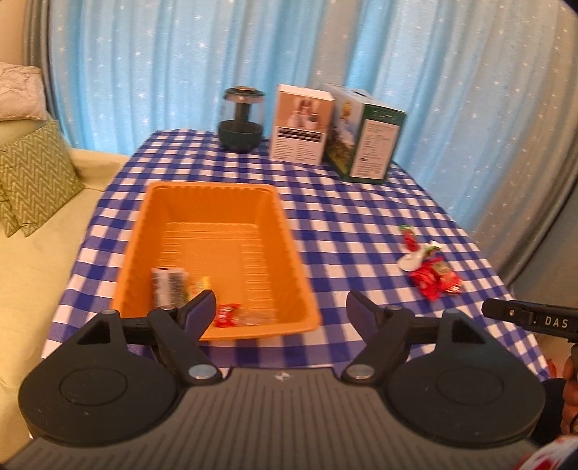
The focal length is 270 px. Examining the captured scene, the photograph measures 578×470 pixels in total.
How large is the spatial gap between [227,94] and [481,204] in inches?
46.63

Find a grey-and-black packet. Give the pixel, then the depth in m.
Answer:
[169, 284], 0.312 m

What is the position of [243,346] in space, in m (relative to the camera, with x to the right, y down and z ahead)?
(-0.045, 0.137, 0.293)

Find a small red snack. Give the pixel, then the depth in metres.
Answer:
[227,315], 0.301 metres

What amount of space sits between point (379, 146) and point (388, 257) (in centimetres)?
29.0

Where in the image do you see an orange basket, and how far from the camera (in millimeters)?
(282, 231), 371 millimeters

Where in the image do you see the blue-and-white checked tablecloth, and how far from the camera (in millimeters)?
(361,224), 521 millimeters

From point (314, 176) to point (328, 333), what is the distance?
1.349 feet

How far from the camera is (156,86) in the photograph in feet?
2.856

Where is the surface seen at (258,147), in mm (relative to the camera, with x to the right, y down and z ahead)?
(-66, -226, 729)

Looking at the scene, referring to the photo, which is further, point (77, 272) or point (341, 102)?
point (341, 102)

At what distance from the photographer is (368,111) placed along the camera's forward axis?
0.540 meters

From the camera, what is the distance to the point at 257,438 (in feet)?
0.131

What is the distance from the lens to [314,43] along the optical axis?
0.695 meters

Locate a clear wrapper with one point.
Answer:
(258, 317)

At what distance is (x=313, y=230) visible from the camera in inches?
19.02

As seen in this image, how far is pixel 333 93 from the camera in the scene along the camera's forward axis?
0.662 m

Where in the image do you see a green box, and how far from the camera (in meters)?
(368, 137), 0.582 meters

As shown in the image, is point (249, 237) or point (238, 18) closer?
point (249, 237)

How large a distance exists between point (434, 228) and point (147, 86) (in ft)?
3.575

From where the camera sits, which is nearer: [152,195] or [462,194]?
[152,195]

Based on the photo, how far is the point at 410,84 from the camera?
2.422 ft

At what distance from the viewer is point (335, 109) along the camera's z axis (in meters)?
0.663
